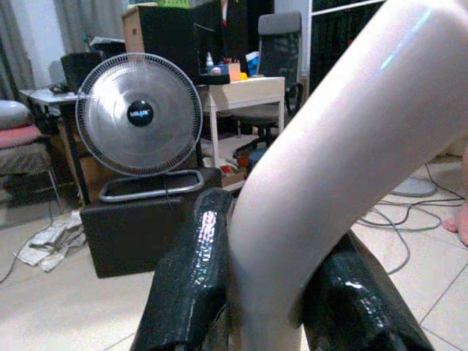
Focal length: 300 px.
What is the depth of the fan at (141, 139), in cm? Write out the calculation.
True size ≈ 49.3 cm
Endpoints: (130, 53), (150, 197)
Size in the image = √((150 - 130)² + (197 - 53)²) = 145 px
Distance from the camera = focal length · true size / size in the image = 300 · 49.3 / 145 = 102.0 cm
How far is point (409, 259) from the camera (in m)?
1.078
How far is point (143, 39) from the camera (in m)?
1.088
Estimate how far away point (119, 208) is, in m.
0.996
